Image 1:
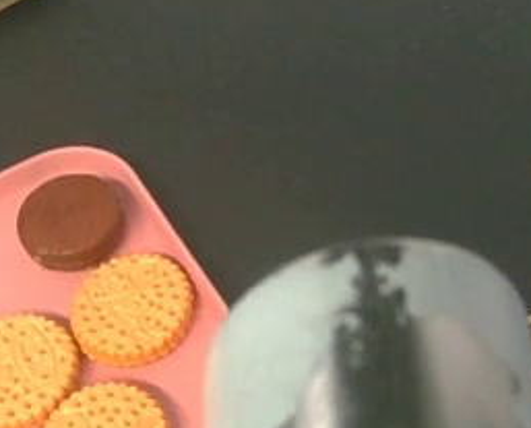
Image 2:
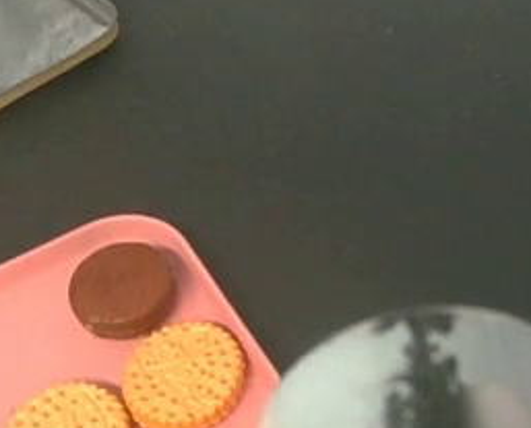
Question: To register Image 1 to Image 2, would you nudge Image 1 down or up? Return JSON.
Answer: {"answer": "down"}

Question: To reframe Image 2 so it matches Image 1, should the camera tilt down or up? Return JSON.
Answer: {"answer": "down"}

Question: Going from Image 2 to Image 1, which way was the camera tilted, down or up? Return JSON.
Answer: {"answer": "down"}

